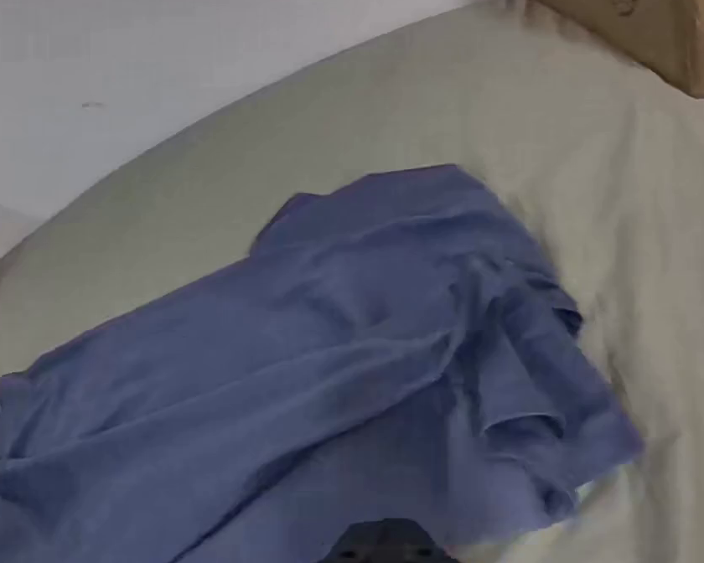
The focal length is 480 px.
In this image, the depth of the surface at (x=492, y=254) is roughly 312 mm.
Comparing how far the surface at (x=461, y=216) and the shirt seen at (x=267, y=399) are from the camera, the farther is the surface at (x=461, y=216).
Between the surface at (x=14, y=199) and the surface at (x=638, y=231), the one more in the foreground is the surface at (x=638, y=231).
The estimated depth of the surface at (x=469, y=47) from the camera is 652 mm.
